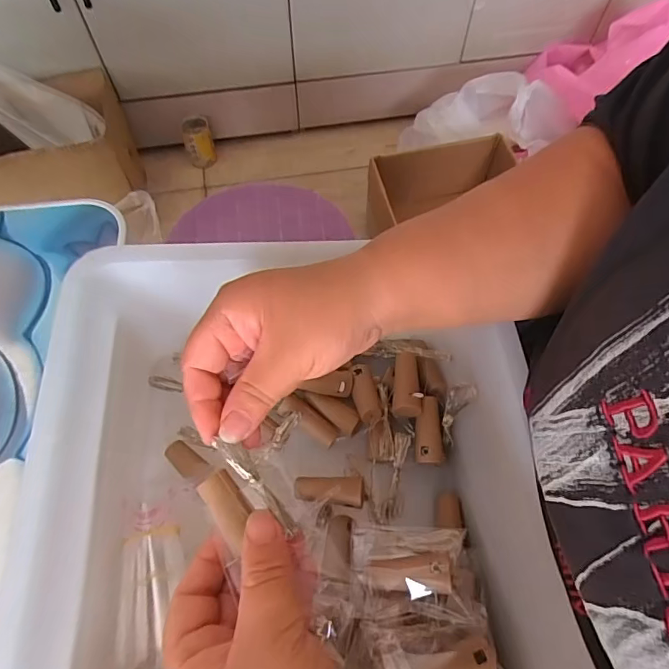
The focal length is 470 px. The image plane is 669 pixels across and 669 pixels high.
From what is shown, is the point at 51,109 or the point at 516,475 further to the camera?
the point at 51,109

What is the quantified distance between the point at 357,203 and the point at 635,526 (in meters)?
1.052

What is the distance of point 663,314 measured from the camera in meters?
0.179

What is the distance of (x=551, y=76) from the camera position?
987 mm

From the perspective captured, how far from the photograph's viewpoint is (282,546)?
210mm

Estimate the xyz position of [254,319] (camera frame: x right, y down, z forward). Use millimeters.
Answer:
(-40, -7, 234)

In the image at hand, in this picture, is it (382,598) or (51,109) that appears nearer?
(382,598)

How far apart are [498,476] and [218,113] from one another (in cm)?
105.4

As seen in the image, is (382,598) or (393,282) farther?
(382,598)

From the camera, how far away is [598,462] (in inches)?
7.68

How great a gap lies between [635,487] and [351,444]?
0.218m

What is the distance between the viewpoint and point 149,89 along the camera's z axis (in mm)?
1075

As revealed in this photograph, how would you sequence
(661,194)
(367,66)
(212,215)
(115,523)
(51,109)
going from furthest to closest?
1. (367,66)
2. (51,109)
3. (212,215)
4. (115,523)
5. (661,194)

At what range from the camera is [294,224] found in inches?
28.15

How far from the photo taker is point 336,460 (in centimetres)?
36.6

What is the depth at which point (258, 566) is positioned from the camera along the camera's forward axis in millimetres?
201

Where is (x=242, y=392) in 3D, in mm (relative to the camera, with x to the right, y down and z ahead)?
(-46, 29, 236)

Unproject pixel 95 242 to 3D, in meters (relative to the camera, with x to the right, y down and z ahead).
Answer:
(-0.187, -0.072, 0.369)

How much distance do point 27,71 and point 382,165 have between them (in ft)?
2.279

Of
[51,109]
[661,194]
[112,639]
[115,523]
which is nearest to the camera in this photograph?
[661,194]

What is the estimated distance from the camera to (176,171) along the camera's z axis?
3.723ft

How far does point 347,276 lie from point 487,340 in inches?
4.60

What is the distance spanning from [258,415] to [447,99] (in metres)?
1.012
